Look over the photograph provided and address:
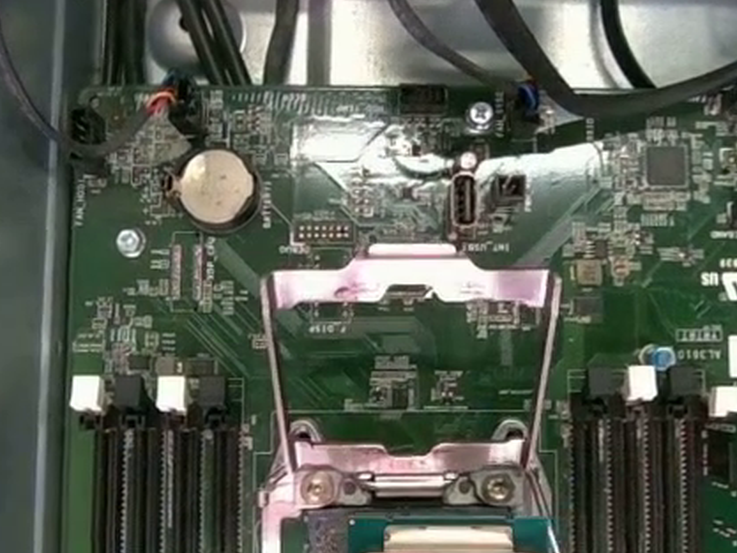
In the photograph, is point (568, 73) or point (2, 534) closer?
point (2, 534)

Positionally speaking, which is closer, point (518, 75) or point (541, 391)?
point (541, 391)

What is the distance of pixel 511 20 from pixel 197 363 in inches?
4.53

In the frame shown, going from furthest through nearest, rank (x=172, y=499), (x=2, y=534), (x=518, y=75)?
1. (x=518, y=75)
2. (x=172, y=499)
3. (x=2, y=534)

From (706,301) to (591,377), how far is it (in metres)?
0.046

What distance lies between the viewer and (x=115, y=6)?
0.219 metres

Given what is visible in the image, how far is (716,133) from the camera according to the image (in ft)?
0.636

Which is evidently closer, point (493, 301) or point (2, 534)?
point (2, 534)

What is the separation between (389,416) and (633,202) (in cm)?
8.9

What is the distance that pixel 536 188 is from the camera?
0.193 m

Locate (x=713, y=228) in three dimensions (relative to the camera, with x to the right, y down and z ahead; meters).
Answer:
(0.096, -0.013, 0.190)

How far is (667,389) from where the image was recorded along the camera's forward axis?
16.9 centimetres

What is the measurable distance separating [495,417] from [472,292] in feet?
0.113

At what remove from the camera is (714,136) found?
7.62 inches

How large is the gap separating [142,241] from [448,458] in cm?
10.0

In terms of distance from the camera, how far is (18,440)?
17.0 cm

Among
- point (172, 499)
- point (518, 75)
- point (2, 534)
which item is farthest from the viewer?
point (518, 75)

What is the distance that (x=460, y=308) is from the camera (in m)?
0.187

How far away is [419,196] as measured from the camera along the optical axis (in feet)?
0.635

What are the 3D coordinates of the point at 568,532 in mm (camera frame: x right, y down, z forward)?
(52, 67, 177)

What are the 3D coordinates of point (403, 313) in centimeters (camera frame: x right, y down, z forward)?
(1.0, 1.0, 18.9)

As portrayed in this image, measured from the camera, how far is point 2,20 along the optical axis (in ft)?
0.552

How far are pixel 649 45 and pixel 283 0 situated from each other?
11.1cm
